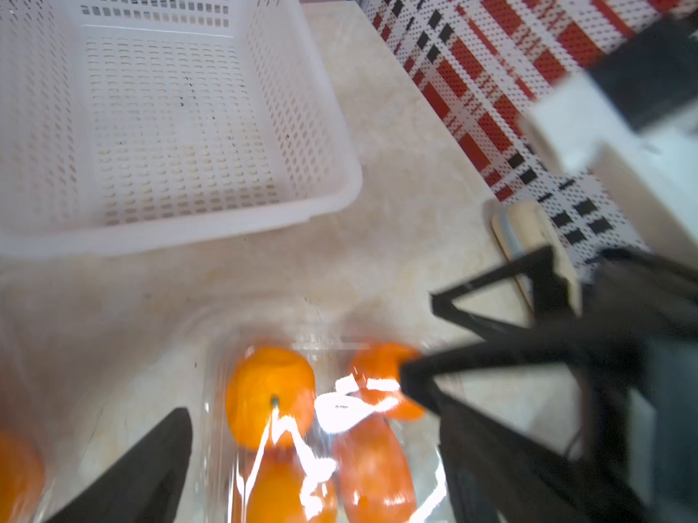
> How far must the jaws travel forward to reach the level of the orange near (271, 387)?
The orange near (271, 387): 3.8 inches.
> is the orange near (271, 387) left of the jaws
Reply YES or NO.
YES.
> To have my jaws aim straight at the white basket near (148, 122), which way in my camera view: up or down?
Up from the camera's view.
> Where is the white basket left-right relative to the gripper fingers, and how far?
Maybe 7.1 inches left.
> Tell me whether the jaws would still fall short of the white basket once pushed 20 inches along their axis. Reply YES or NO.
NO.
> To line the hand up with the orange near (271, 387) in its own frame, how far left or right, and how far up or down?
It's 1.3 inches left and 3.7 inches down in the gripper's frame.
